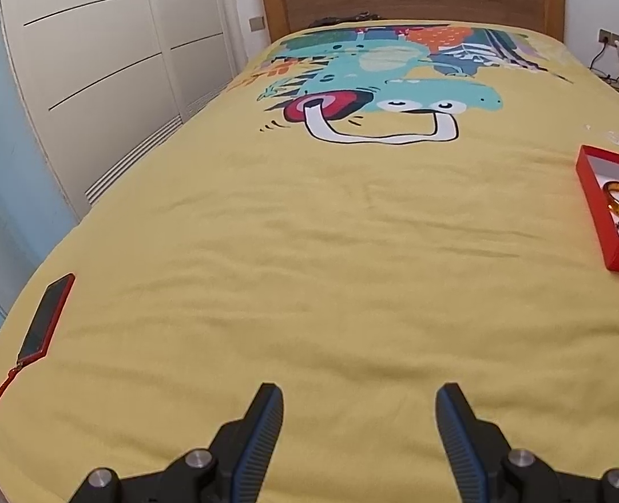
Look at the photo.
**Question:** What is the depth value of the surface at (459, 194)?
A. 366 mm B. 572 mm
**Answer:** A

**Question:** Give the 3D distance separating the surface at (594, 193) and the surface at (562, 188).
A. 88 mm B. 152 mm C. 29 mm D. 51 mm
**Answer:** D

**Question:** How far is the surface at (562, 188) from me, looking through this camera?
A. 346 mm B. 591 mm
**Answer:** A

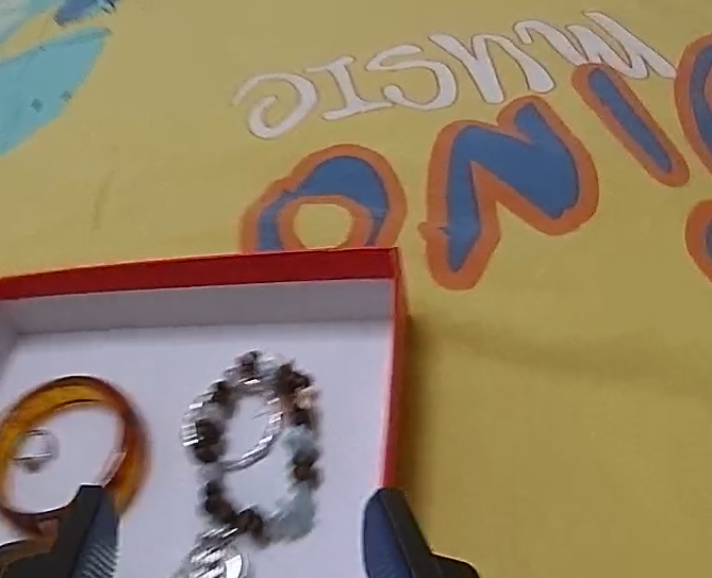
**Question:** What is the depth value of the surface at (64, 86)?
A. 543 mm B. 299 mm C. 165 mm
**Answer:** A

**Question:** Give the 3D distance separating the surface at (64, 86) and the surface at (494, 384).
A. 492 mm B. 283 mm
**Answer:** A

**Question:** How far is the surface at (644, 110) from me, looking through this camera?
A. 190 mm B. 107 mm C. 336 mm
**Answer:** C

